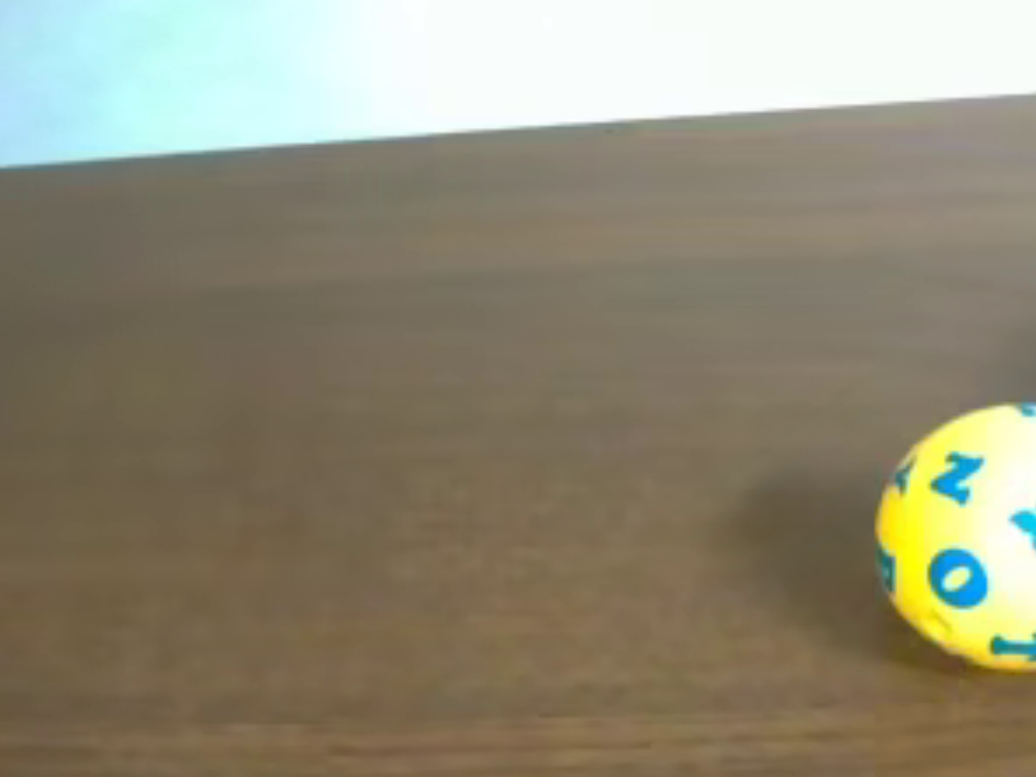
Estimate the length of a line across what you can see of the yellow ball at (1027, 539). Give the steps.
Actual span ~ 6.3 cm
Edges: (1027, 404), (1027, 670)
Apparent span = 670 - 404 = 266 px
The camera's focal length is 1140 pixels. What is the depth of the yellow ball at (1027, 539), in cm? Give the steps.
Depth = focal length * actual span / apparent span = 1140 * 6.3 / 266 = 27.0 cm
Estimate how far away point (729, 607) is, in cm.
31.8
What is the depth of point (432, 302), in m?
0.463
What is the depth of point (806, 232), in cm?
47.3
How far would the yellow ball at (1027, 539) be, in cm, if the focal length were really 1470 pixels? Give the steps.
Depth = focal length * actual span / apparent span = 1470 * 6.3 / 266 = 34.8 cm
